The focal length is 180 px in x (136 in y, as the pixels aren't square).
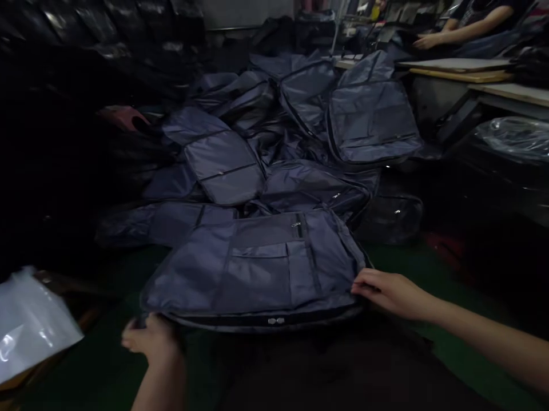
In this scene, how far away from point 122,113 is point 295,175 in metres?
1.758

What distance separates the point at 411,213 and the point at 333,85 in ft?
3.014

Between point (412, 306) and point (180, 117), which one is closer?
point (412, 306)

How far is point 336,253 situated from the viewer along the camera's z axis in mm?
395

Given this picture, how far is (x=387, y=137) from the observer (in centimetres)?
74.2

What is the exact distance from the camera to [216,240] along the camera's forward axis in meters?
0.504

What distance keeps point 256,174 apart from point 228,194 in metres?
0.210

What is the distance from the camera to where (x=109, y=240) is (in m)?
0.993

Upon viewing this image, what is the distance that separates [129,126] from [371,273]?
2.136 metres

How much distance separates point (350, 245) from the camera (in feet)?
1.312

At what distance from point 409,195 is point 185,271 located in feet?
3.534

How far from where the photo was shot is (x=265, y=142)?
41.10 inches

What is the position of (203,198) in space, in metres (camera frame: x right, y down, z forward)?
(-0.389, -0.052, 1.018)

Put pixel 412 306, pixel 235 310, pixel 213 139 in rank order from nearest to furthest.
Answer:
1. pixel 412 306
2. pixel 235 310
3. pixel 213 139

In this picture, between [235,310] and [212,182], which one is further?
[212,182]

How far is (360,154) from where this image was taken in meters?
0.736

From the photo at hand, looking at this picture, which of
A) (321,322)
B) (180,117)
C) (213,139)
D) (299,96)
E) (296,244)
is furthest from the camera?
(180,117)

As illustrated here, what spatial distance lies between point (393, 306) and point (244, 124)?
1245 mm

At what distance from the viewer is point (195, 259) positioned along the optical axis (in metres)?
0.451

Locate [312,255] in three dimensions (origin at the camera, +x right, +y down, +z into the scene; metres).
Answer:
(0.087, 0.152, 0.408)

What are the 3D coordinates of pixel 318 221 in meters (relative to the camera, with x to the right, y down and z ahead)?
(0.119, 0.057, 0.483)

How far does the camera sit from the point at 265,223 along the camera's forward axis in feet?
1.752

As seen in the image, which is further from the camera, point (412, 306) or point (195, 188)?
point (195, 188)
